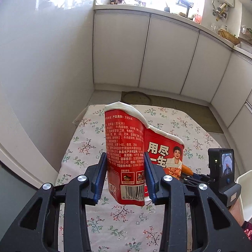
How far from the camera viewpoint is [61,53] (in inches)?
15.74

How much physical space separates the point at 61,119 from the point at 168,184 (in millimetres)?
578

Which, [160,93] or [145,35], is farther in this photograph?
[160,93]

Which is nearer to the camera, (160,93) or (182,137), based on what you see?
(182,137)

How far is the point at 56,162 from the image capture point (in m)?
0.494

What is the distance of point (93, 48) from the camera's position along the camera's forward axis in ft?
2.492

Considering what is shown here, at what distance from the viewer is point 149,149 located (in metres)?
0.142

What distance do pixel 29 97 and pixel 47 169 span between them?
23.1 cm

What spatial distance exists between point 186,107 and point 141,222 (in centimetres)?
105.9

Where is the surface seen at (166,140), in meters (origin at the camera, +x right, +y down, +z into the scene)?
(0.052, 0.019, 0.149)

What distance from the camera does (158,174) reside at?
84mm

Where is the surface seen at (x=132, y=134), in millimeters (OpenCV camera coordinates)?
(6, 7, 101)

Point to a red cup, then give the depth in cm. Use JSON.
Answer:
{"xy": [126, 161], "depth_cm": 9.7}

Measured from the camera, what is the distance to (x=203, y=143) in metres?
0.406

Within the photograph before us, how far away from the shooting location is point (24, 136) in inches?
6.53

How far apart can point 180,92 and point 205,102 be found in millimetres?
354

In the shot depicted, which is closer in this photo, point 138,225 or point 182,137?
point 138,225

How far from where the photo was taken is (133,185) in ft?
0.312
